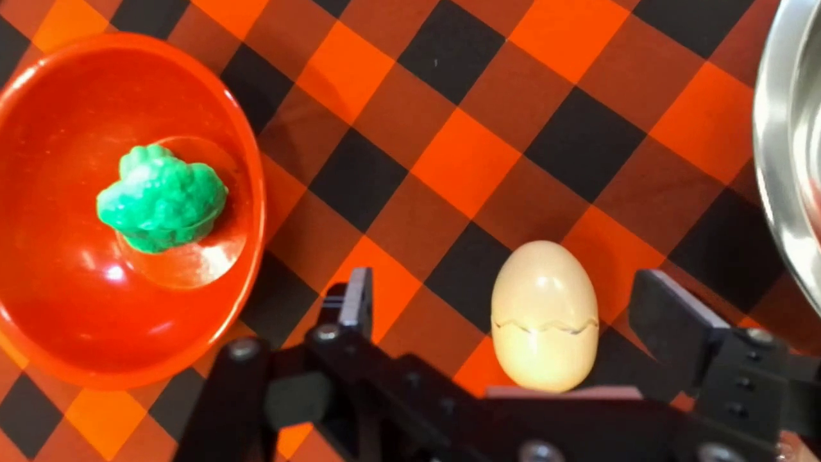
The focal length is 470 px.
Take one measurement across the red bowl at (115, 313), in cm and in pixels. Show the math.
Physical span ≈ 16.1 cm
Edge pixels: (132, 34), (132, 386)
Span in the image = 386 - 34 = 352 px
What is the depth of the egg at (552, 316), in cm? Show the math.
Physical span ≈ 4.4 cm
Edge pixels: (490, 316), (598, 316)
Span in the image = 598 - 490 = 108 px
Distance = focal length · physical span / span in the image = 470 · 4.4 / 108 = 19.1 cm
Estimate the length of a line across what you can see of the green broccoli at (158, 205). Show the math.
Physical span ≈ 5.1 cm
Edge pixels: (133, 246), (185, 163)
Span in the image = √((185 - 133)² + (246 - 163)²) = 98 px
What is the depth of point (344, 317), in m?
0.126
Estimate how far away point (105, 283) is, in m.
0.272
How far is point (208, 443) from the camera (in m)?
0.082
